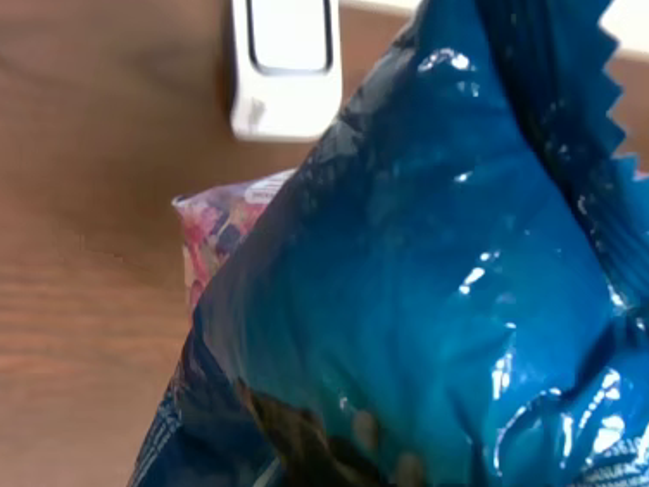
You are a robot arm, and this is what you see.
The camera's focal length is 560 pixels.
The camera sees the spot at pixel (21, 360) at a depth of 40.6 cm.
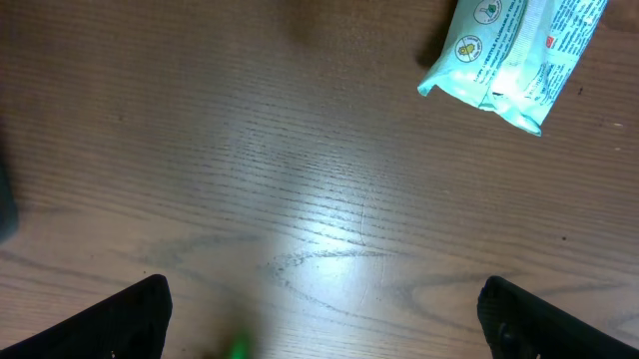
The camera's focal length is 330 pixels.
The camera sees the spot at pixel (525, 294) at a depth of 7.8 cm.
